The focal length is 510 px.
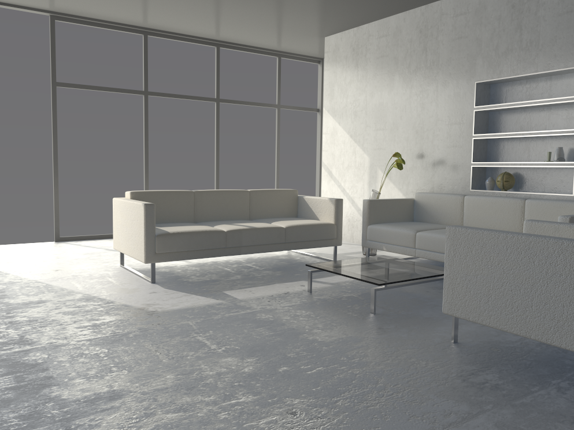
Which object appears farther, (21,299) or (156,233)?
(156,233)

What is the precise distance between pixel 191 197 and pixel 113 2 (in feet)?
7.41

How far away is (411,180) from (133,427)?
416 centimetres

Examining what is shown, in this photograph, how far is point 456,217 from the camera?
4.56 meters

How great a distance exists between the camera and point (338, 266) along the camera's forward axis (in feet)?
11.6

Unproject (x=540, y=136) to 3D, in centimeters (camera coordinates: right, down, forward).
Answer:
(213, -66, 430)

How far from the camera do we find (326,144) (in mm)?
6417

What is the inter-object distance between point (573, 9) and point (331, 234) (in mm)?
2618

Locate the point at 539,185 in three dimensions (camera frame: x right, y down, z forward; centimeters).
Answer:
(216, -25, 439)

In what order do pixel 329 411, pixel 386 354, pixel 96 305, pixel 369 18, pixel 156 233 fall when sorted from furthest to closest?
pixel 369 18 → pixel 156 233 → pixel 96 305 → pixel 386 354 → pixel 329 411

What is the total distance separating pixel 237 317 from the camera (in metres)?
2.95

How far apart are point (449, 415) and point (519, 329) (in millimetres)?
619

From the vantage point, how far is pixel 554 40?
159 inches

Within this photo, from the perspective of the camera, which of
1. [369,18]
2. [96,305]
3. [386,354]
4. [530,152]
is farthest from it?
[369,18]

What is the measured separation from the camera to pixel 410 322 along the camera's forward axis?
290 cm

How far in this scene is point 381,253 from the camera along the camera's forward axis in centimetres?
530

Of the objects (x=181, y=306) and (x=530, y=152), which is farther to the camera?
(x=530, y=152)

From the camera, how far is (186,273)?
4.14m

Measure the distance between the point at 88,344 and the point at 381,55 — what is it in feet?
14.4

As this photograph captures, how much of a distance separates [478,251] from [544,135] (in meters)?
2.28

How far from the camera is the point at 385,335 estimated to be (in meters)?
2.67

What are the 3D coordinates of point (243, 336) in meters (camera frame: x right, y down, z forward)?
(-0.22, 0.62, 2.62)

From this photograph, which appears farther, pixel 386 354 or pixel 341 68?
pixel 341 68
